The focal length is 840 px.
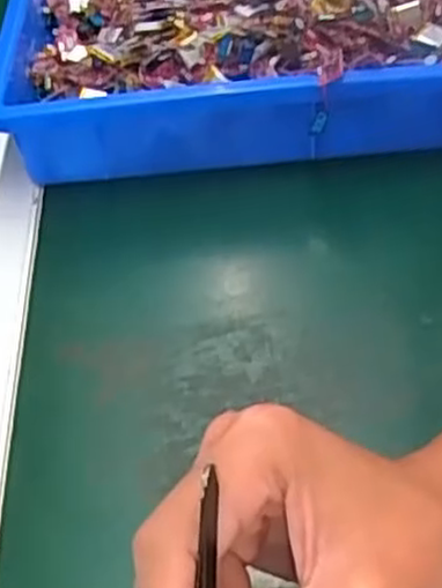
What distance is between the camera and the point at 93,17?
59.0cm

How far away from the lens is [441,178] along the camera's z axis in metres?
0.50

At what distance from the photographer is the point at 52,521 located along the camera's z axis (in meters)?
0.36

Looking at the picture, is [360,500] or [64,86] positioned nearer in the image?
[360,500]

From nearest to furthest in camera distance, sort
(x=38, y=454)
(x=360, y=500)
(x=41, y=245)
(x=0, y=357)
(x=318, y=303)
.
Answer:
(x=360, y=500) → (x=38, y=454) → (x=318, y=303) → (x=41, y=245) → (x=0, y=357)

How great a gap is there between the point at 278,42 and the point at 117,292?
18.0 cm

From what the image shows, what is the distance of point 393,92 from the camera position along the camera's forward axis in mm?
470

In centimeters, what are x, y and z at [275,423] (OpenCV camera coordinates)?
(1.7, 3.9, 25.5)

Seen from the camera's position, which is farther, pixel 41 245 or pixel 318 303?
pixel 41 245

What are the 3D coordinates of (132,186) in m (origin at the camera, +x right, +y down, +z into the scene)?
(-0.054, -0.066, 0.519)

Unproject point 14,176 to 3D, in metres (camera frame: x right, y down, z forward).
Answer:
(-0.123, -0.071, 0.507)

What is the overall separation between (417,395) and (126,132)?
222 millimetres

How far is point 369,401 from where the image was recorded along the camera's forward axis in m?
0.39

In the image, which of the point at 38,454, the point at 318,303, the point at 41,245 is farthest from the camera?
the point at 41,245

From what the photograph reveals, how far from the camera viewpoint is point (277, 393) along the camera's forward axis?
0.40m

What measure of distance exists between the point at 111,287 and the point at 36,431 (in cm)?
10.5

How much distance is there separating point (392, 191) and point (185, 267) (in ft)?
0.45

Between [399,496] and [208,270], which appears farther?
[208,270]

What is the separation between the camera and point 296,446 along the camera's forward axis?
252 millimetres

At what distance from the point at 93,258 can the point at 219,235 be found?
7.5cm

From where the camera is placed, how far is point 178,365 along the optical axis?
41.4cm

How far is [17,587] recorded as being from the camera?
0.34m

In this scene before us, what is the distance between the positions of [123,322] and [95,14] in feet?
0.86
